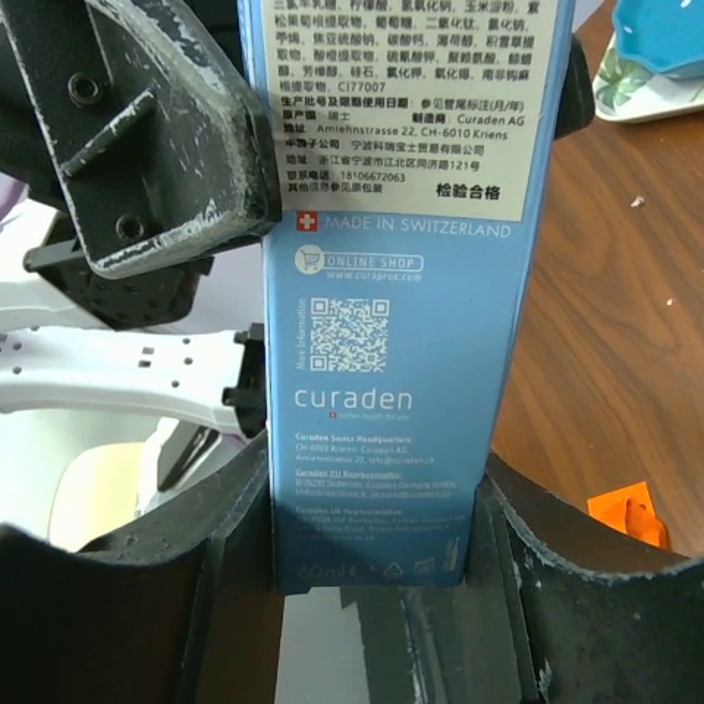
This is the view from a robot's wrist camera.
Considering the leaf-patterned white tray seen at (631, 94) and the long blue cardboard toothpaste carton seen at (415, 106), which is farther from the gripper's fingertip position?
Answer: leaf-patterned white tray
To end up at the blue dotted plate seen at (679, 37), should the long blue cardboard toothpaste carton seen at (415, 106) be nudged left or right?
Answer: right
Would a robot that picked up the blue dotted plate seen at (679, 37) and carried it to the long blue cardboard toothpaste carton seen at (415, 106) need to move it farther from the camera or closer to the camera?
Answer: closer
